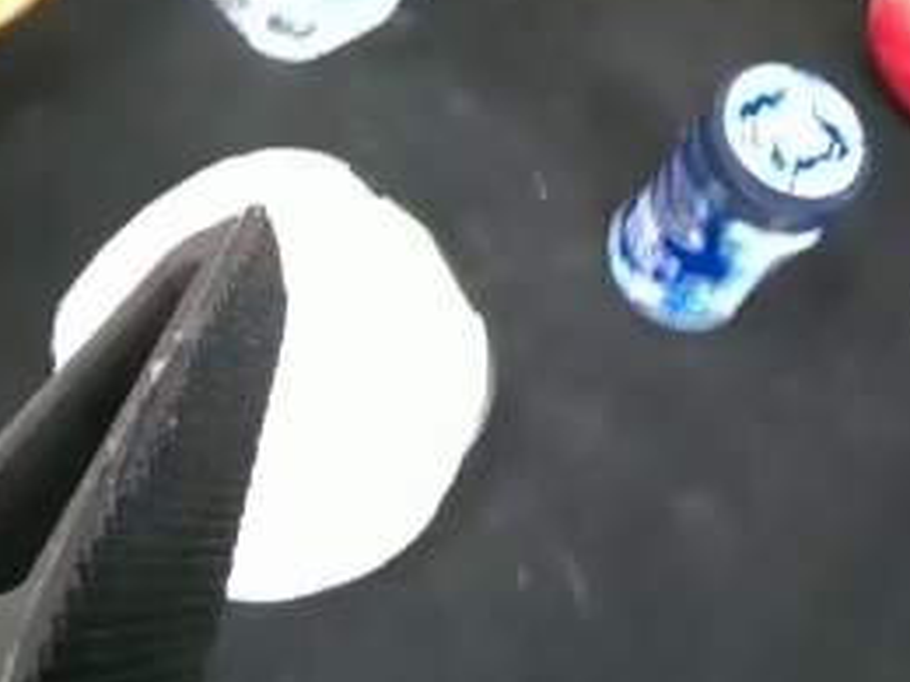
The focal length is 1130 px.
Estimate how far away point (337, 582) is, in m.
0.282
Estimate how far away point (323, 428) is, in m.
0.279
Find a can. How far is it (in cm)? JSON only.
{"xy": [764, 169], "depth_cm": 29.3}
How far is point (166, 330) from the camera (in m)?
0.099
